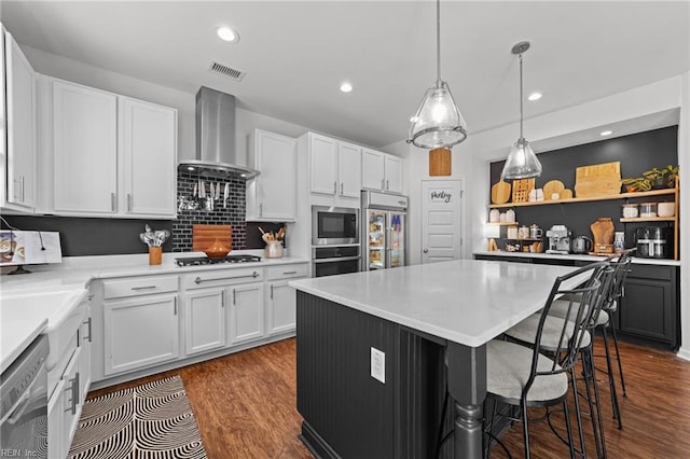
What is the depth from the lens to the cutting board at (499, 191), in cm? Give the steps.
Edge pixels: (501, 180), (501, 204)
True size across the view ≈ 38.0 cm
Size in the image = 204 - 180 = 24 px
Focal length ≈ 300 px
Depth = focal length × true size / size in the image = 300 × 38.0 / 24 = 475.0 cm
